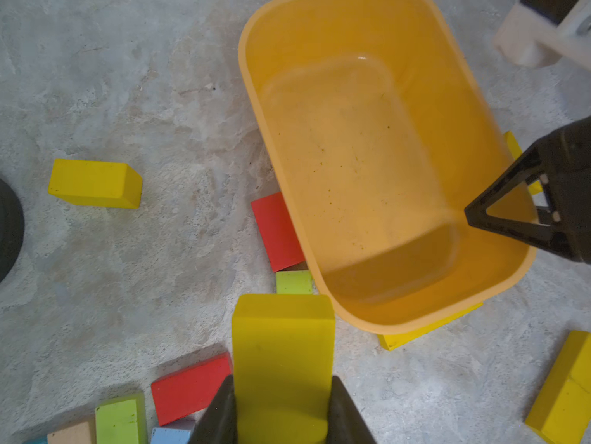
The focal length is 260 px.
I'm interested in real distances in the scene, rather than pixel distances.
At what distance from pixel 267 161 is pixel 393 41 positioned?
0.150 meters

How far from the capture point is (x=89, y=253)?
208 mm

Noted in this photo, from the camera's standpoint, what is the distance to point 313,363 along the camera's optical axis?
0.253ft

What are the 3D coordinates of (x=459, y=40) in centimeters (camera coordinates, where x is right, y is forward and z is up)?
(16.7, 28.3, 17.3)

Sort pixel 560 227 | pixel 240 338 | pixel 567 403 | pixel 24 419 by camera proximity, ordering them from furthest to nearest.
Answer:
pixel 567 403, pixel 24 419, pixel 560 227, pixel 240 338

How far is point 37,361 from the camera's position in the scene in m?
0.187

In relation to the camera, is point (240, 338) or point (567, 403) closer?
point (240, 338)

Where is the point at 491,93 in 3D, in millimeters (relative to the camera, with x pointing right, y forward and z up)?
(194, 274, 118)

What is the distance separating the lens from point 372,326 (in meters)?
0.167

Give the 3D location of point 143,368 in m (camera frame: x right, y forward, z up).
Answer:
(-0.119, 0.193, -0.107)

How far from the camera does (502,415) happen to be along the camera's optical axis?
0.694 ft

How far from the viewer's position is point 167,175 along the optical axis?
0.745 ft

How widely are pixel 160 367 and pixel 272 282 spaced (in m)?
0.106

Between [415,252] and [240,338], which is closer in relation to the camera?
[240,338]

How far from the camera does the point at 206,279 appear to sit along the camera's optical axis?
0.212 meters

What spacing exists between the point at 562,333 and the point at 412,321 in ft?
0.556

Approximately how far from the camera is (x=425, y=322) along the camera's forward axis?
0.172 m

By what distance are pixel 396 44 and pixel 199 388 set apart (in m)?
0.312

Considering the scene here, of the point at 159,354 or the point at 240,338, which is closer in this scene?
the point at 240,338

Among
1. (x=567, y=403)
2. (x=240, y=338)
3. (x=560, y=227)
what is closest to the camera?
(x=240, y=338)

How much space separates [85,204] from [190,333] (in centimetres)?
13.1

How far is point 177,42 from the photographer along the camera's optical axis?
0.255 meters
